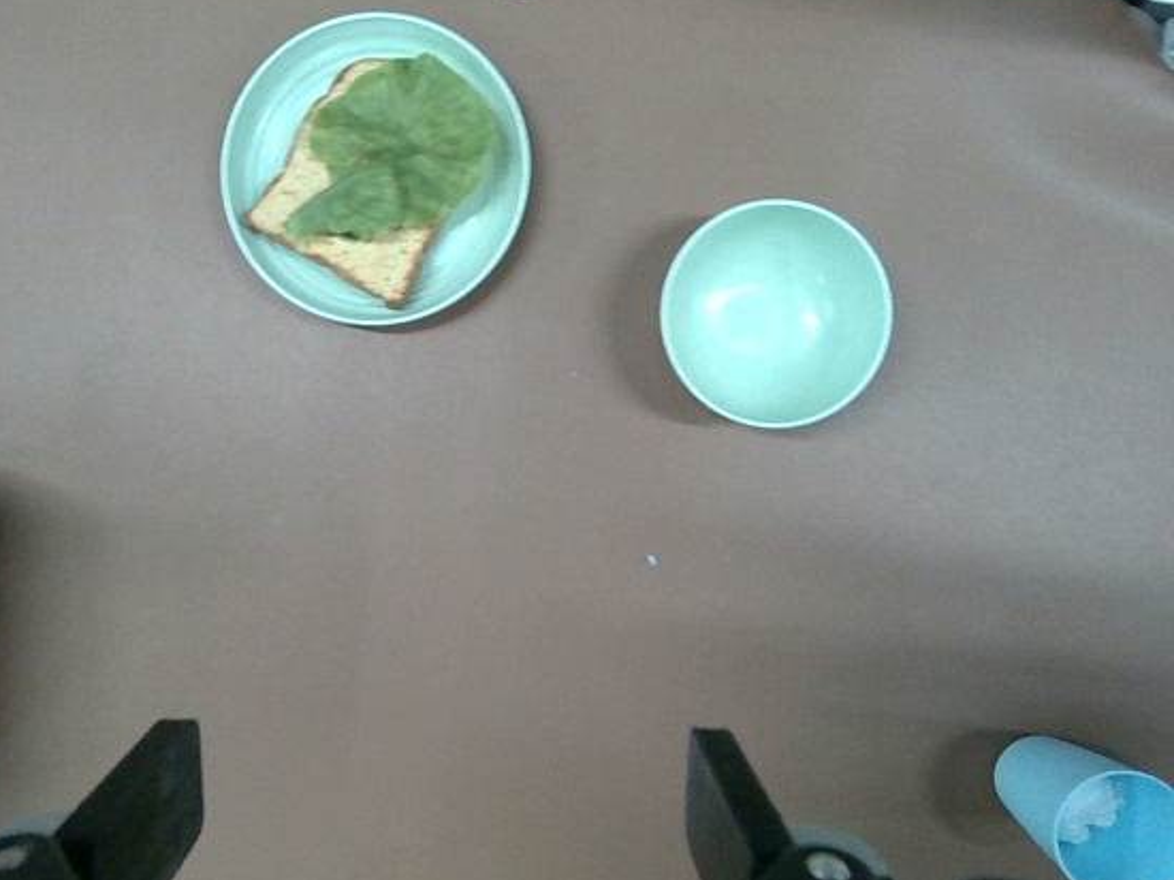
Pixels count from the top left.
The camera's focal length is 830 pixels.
the plate at pixel [304, 67] distance from lens (cm) = 54
the plate at pixel [304, 67] physical width (cm) = 20
object width the pale green bowl (cm) = 13
